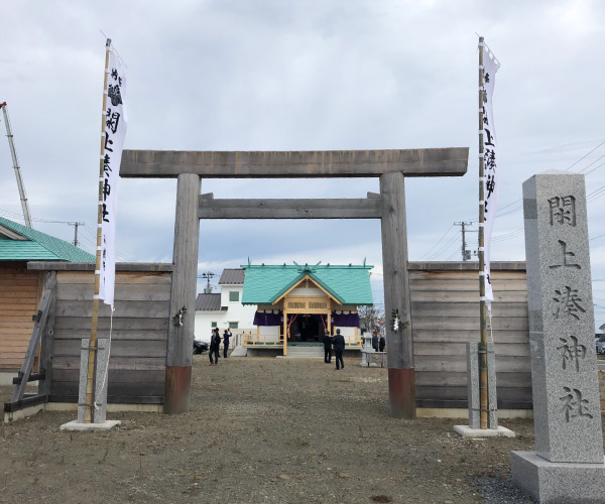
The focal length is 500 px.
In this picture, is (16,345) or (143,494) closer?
(143,494)

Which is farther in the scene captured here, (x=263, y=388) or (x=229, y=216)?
(x=263, y=388)

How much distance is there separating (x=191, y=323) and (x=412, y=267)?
171 inches

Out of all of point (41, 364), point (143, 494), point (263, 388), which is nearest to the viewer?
point (143, 494)

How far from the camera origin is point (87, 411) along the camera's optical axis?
7.84m

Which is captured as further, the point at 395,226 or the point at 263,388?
the point at 263,388

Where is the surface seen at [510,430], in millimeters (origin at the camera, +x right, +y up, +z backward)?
(3177, -2731, -7668)

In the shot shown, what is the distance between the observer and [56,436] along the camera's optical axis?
7316 millimetres

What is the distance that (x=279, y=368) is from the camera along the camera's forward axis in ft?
67.7

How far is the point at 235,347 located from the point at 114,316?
90.1ft

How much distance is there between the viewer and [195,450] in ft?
22.0

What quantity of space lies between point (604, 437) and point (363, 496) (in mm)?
4711

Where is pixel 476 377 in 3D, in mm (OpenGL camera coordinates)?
(2722, -1964, -7863)

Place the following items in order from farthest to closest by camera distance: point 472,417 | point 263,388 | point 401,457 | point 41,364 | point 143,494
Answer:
point 263,388 > point 41,364 > point 472,417 > point 401,457 > point 143,494

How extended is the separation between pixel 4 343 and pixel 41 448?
8.61 metres

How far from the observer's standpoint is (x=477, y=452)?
674 cm

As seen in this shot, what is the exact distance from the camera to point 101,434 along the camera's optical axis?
7465 mm

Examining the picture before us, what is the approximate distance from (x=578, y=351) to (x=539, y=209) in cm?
152

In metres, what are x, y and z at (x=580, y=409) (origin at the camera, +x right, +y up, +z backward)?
(2.80, -1.59, -5.06)

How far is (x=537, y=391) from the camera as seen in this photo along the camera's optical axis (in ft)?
17.3

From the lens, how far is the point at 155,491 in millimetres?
5078

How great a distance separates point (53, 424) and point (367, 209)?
6638mm

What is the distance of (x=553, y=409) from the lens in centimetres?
508
